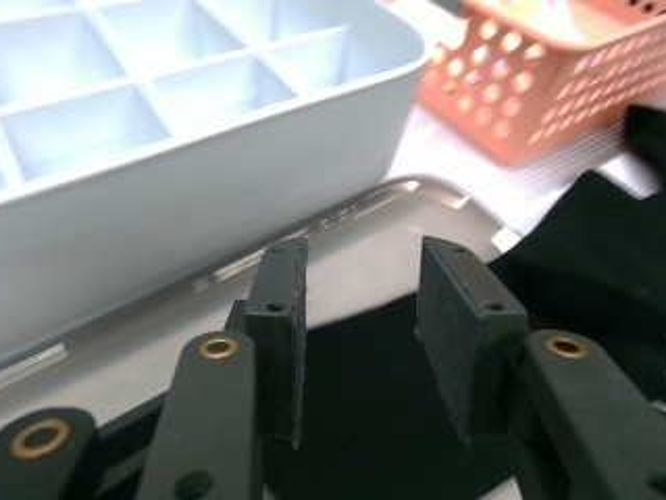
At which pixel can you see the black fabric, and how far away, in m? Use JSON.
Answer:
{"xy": [648, 251], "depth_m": 0.235}

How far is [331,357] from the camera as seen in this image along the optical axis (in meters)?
0.186

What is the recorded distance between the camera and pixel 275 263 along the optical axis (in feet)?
0.310

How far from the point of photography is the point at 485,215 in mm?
247

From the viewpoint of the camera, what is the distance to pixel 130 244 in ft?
0.539

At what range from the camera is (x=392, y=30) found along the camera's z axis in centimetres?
22.9

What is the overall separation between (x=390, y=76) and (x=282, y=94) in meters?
0.062

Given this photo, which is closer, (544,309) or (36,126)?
(36,126)

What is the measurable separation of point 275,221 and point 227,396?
6.21 inches

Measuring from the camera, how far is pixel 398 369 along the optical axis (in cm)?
18.5

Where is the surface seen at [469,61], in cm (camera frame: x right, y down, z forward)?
(7.9, -10.9, 26.4)

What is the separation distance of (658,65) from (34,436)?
386 mm

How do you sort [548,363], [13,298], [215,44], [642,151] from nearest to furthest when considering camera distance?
[548,363], [13,298], [215,44], [642,151]

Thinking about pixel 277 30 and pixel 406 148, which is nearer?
pixel 406 148

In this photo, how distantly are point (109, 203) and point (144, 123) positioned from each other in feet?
0.284

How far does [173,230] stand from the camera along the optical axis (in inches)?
6.83

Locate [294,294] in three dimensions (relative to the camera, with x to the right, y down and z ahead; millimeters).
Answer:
(-7, 8, 84)

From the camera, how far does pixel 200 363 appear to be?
6.7cm
